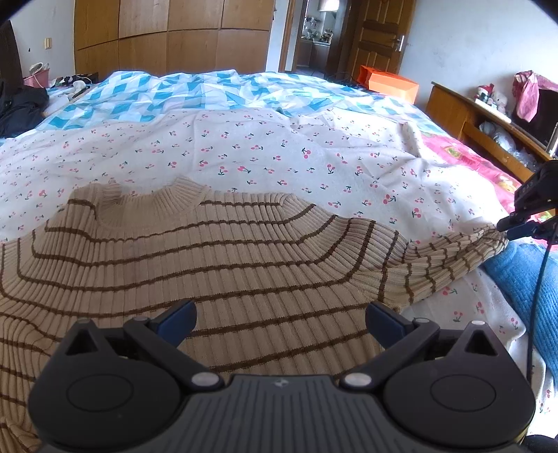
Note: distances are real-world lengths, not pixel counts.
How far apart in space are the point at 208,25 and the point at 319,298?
2216 mm

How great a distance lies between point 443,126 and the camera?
1.21m

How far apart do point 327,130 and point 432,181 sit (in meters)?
0.23

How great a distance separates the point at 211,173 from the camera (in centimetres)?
32.3

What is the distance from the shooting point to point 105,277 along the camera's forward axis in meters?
0.19

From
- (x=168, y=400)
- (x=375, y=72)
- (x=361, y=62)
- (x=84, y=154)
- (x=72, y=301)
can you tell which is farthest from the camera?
(x=361, y=62)

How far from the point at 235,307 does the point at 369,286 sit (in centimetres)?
11.6

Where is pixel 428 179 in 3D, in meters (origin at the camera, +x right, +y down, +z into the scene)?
(0.262, -0.110, 0.400)

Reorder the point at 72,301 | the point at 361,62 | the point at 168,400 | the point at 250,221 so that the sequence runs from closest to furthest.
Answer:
the point at 168,400
the point at 72,301
the point at 250,221
the point at 361,62

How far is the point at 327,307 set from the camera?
205 mm

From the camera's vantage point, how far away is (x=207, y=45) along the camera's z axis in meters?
1.57

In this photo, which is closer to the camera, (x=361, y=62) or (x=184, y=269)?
(x=184, y=269)

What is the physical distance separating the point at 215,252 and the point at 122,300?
0.308 ft

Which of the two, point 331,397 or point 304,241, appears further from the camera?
point 304,241

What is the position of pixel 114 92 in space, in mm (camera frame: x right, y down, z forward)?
(-617, -553, 700)

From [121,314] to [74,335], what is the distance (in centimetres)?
12.3

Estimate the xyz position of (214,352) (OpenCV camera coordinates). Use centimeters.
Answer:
(-4.7, 7.8, 16.7)

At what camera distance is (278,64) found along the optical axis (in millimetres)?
2137

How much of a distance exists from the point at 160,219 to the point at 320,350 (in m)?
0.20

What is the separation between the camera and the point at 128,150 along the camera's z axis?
337mm

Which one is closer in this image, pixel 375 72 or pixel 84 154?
pixel 84 154

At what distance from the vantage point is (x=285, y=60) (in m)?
2.26

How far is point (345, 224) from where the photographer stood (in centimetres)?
27.1
